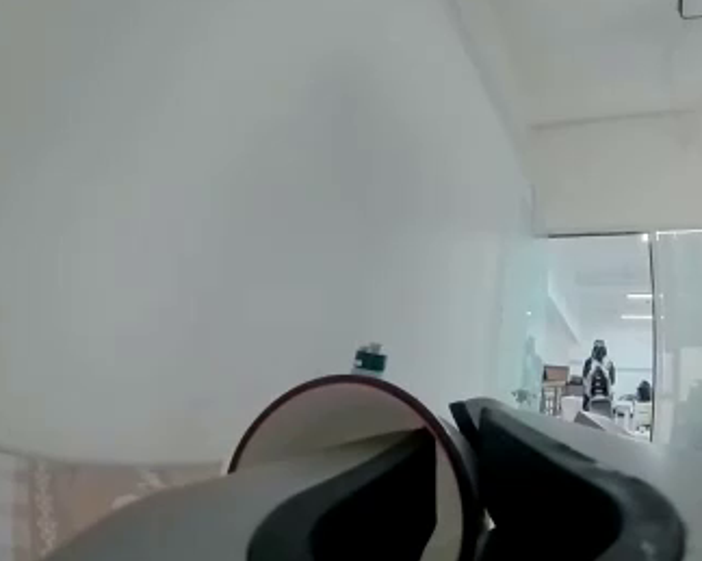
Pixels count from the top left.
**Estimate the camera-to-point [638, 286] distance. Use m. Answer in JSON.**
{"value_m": 2.05}

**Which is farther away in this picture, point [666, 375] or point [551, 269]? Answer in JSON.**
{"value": "point [551, 269]"}

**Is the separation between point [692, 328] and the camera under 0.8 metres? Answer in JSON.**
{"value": false}

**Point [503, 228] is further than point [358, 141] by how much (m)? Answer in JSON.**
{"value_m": 0.83}

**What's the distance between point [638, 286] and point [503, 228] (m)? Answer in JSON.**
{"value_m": 1.66}

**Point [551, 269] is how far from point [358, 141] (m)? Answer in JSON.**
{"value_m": 2.58}

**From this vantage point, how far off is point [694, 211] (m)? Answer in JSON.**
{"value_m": 1.61}

